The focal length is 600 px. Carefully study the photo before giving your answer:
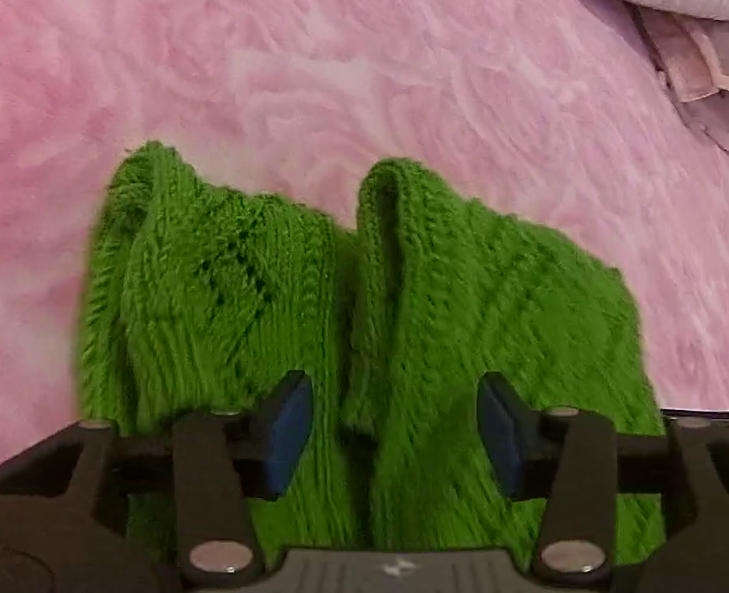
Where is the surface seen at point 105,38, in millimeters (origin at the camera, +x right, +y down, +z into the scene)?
(-108, -103, 213)

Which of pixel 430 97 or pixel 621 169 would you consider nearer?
pixel 430 97

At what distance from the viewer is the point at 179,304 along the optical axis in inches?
5.70

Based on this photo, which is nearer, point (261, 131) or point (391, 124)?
point (261, 131)

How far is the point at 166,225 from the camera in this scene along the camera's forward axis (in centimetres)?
15.2

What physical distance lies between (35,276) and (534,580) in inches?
6.20

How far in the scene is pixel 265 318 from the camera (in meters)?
0.164

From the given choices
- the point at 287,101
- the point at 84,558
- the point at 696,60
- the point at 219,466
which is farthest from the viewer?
the point at 696,60

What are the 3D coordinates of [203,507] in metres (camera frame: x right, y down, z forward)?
(-0.021, 0.028, 0.074)

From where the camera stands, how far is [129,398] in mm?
141

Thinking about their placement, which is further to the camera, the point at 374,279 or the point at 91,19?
the point at 91,19

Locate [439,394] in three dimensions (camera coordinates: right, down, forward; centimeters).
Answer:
(2.0, 2.7, 16.0)

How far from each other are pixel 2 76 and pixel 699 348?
50.9cm

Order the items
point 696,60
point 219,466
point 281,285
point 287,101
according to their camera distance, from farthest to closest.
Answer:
1. point 696,60
2. point 287,101
3. point 281,285
4. point 219,466

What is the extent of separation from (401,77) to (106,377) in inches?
10.47

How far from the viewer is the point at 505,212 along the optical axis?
34.7 cm

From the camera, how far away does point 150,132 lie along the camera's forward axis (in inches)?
8.27

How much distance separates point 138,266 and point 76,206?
0.053 m

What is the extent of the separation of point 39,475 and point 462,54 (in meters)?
0.401

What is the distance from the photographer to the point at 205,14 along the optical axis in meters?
0.258

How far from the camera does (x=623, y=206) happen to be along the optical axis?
46.8 cm

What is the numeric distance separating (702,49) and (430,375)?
794 millimetres

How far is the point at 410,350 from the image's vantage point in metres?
0.162
